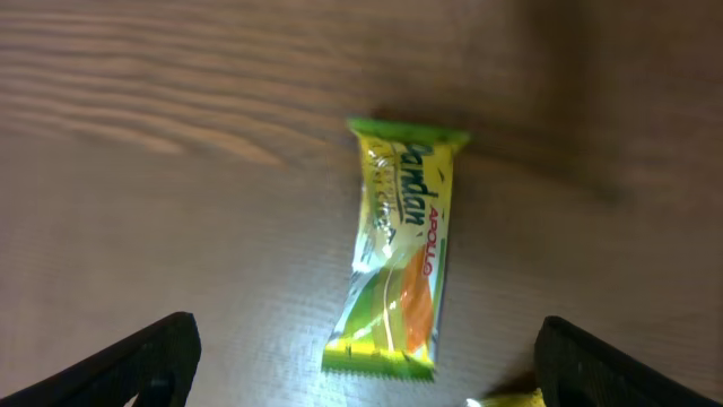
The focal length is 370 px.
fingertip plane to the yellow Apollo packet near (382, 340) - 2 inches
